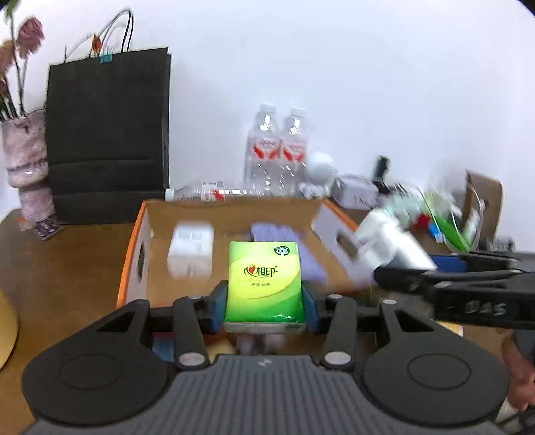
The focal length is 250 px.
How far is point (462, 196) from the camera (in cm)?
78.6
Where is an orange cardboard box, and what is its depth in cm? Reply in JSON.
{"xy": [134, 247], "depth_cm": 27.3}
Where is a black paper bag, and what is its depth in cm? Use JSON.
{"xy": [107, 134], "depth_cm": 35.2}
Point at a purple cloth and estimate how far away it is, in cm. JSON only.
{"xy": [311, 263], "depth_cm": 39.6}
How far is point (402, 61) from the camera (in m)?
0.512
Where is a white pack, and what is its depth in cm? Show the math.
Position in the image: (191, 247)
Endpoints: (168, 249), (213, 251)
Size in the image = √((213 − 168)² + (251 − 249)²) = 45 px
Real size ≈ 6.3 cm
Depth = focal length × real size ÷ size in the image = 250 × 6.3 ÷ 45 = 35.0 cm
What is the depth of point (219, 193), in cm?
47.6
